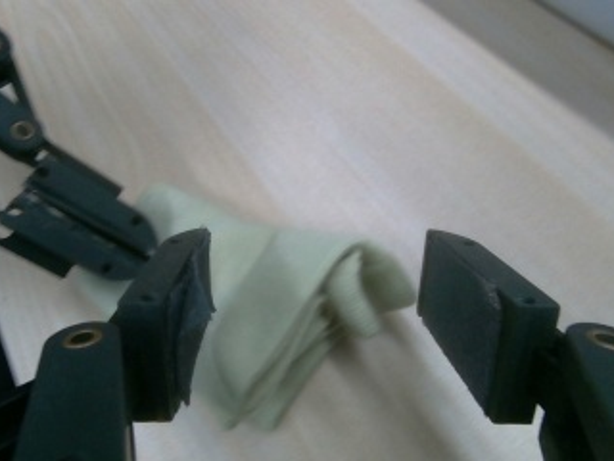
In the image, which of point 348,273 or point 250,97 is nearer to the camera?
point 348,273

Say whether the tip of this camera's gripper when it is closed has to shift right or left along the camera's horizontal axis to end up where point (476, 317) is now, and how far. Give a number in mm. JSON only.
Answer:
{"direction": "right", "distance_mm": 29}

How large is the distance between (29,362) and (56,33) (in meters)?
0.163

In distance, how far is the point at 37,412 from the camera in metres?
0.045

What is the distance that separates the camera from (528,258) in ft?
0.454

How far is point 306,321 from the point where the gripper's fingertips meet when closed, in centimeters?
1.8

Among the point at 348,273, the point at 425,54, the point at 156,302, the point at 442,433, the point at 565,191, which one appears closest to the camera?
the point at 156,302

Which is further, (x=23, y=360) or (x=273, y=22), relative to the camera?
(x=273, y=22)

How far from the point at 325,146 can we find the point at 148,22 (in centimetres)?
11.6

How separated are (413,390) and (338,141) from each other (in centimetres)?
9.2

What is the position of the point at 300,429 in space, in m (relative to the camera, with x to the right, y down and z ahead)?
(-0.002, 0.060, 0.125)

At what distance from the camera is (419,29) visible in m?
0.179

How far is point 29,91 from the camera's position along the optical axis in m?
0.189

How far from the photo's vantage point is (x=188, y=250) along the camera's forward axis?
7.9cm

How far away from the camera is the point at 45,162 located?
0.105 metres

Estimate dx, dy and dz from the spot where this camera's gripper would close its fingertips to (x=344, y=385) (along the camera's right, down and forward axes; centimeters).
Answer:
(1.1, 4.1, 1.6)

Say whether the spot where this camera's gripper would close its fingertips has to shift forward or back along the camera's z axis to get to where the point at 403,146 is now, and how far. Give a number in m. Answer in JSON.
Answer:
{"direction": "forward", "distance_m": 0.046}

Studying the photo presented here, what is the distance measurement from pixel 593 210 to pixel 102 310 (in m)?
0.170

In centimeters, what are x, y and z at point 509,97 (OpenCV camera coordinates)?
(7.6, -5.0, 16.2)

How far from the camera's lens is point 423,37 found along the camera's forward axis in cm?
17.7

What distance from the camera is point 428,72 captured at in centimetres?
17.0

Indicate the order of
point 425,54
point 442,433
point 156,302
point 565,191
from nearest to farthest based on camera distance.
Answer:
1. point 156,302
2. point 442,433
3. point 565,191
4. point 425,54

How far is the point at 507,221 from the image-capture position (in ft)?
0.471

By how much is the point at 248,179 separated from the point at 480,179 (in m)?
0.084

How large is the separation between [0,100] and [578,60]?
19.5 centimetres

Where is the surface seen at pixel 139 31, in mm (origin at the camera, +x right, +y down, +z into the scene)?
(-82, -97, 197)

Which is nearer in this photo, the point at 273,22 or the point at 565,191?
the point at 565,191
